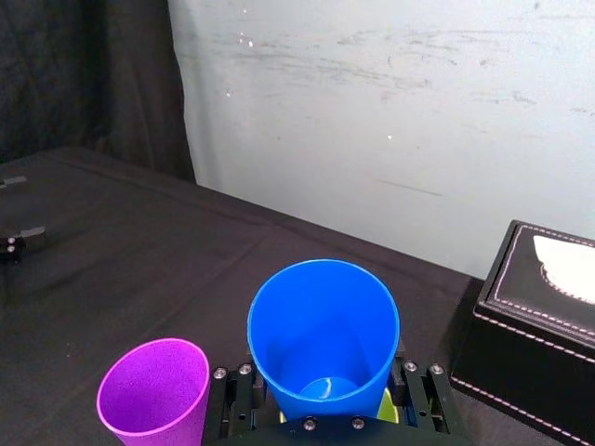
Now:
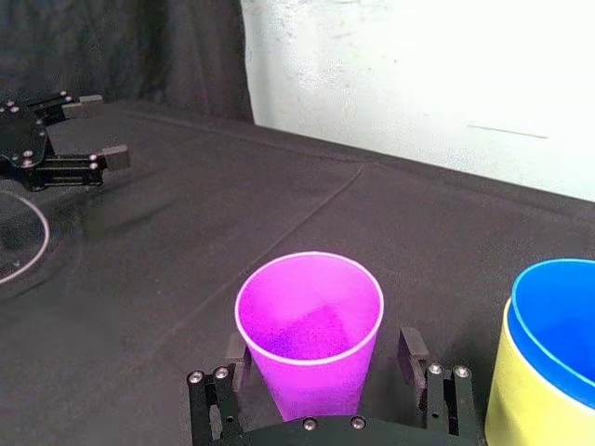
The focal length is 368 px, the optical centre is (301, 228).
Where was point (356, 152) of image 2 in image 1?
[267, 214]
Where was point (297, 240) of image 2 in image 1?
[198, 303]
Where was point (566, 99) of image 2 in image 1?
[451, 165]
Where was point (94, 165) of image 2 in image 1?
[11, 248]
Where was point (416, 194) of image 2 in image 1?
[307, 258]
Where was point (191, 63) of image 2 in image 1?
[134, 113]
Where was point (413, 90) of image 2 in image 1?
[333, 147]
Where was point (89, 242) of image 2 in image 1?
[11, 305]
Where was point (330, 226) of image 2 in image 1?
[228, 289]
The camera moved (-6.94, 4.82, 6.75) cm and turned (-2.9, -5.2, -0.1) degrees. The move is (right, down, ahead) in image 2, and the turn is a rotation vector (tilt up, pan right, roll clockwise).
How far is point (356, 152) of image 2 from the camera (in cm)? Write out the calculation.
Same point in image 1: (267, 214)
Lens distortion: small
Corrected for the turn = (267, 214) rotated by (2.9, 5.2, 0.1) degrees = (300, 195)
Shift in x = 300 − 356 = -56 px
Pixels from centre = 300 − 301 = -1 px
Depth = (focal length × move right − pixels from centre × move ahead) / shift = (368 × (-6.94) − (-1) × 6.75) / (-56) = (-2553.92 − (-6.75)) / (-56) = -2547.17 / (-56) = 45.5 cm
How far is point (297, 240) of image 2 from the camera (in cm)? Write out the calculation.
Same point in image 1: (198, 303)
Lens distortion: small
Corrected for the turn = (198, 303) rotated by (2.9, 5.2, 0.1) degrees = (234, 282)
Shift in x = 234 − 297 = -63 px
Pixels from centre = 234 − 301 = -67 px
Depth = (focal length × move right − pixels from centre × move ahead) / shift = (368 × (-6.94) − (-67) × 6.75) / (-63) = (-2553.92 − (-452.25)) / (-63) = -2101.67 / (-63) = 33.4 cm
